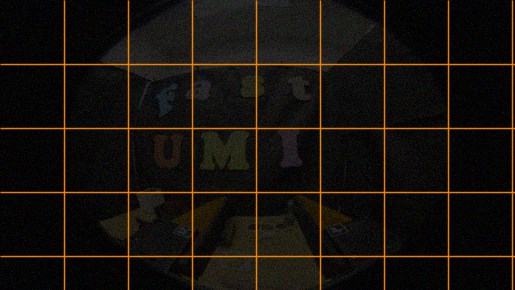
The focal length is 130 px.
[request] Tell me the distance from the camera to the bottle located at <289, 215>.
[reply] 54 cm
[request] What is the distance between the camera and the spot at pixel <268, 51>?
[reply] 113 cm
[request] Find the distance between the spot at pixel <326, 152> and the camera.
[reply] 89 cm
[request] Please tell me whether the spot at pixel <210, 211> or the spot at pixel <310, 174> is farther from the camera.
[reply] the spot at pixel <310, 174>
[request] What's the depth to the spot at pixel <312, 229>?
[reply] 8 cm
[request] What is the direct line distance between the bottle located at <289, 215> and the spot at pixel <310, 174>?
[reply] 44 cm
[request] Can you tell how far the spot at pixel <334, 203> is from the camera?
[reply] 81 cm
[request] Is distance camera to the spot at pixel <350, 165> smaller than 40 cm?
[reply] no
